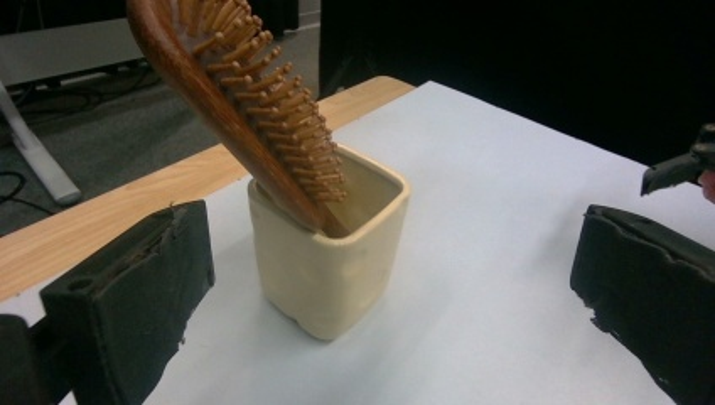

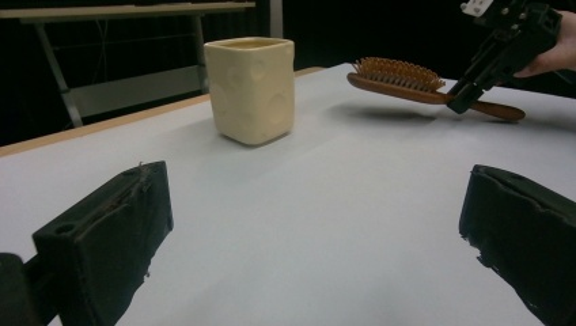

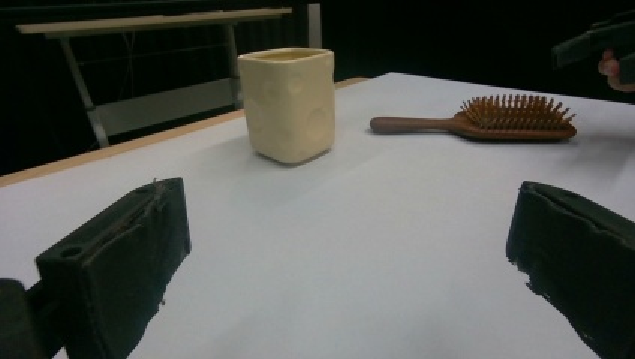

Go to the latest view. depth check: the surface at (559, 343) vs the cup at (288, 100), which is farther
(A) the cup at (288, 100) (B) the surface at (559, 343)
(A) the cup at (288, 100)
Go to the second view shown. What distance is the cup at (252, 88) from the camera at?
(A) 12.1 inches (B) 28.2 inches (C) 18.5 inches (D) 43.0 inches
(A) 12.1 inches
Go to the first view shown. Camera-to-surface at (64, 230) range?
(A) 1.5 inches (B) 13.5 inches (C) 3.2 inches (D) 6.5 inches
(B) 13.5 inches
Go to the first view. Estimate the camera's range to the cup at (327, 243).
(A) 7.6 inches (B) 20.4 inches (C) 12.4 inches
(A) 7.6 inches
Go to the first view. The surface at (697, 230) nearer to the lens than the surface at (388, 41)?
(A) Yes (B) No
(A) Yes
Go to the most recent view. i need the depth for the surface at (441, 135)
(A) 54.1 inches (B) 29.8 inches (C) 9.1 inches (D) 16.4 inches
(D) 16.4 inches
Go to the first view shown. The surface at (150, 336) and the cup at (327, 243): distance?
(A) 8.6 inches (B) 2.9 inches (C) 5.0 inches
(C) 5.0 inches
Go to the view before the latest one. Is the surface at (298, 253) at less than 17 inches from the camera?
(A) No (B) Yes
(B) Yes
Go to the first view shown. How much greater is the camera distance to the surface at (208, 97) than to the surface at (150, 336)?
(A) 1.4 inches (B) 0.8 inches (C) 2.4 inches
(C) 2.4 inches
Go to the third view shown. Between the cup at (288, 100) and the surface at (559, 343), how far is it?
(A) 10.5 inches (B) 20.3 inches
(A) 10.5 inches
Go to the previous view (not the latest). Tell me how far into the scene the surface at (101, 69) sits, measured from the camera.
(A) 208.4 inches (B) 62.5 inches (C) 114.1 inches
(B) 62.5 inches
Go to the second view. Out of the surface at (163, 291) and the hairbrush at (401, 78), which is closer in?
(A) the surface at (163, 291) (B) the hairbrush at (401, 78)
(A) the surface at (163, 291)
